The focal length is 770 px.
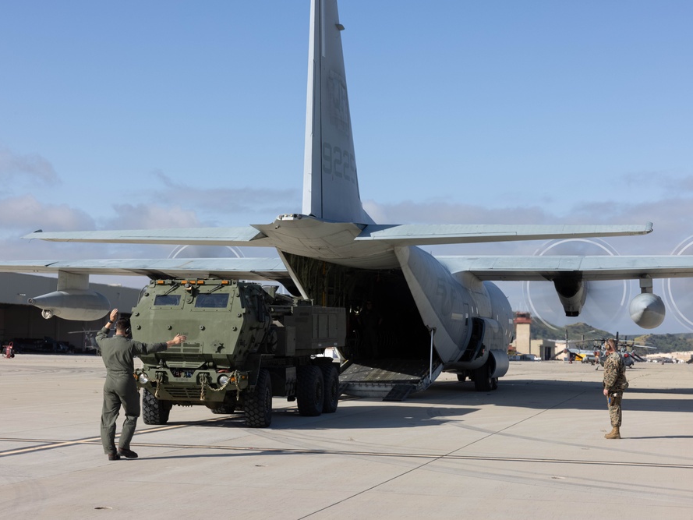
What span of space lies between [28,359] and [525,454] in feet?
133

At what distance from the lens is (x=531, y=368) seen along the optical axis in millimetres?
50355

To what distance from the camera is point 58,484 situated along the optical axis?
722 cm

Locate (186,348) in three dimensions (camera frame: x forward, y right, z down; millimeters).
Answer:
(11378, -2384, 1314)

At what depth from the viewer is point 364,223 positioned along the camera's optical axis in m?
16.2

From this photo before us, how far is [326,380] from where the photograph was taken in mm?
14566

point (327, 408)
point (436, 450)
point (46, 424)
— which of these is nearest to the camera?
point (436, 450)

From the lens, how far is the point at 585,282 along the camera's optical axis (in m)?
23.0

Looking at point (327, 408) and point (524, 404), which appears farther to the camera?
point (524, 404)

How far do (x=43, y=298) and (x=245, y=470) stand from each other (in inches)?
627

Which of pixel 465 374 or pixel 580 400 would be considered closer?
pixel 580 400

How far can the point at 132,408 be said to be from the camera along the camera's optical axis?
8720 mm

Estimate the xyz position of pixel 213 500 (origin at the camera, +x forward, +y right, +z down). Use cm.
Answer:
(662, -116, 208)

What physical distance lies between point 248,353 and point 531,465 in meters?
4.76

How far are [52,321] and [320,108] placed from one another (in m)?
69.6

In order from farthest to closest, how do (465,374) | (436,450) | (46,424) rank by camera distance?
1. (465,374)
2. (46,424)
3. (436,450)

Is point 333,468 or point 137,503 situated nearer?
point 137,503

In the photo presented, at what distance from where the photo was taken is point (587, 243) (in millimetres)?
23416

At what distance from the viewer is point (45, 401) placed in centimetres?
1646

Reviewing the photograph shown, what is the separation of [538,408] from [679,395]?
327 inches

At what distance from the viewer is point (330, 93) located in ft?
50.7

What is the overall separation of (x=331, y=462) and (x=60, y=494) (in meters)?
3.10

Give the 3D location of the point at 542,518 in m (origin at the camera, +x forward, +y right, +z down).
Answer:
(6.10, 1.55, 2.06)
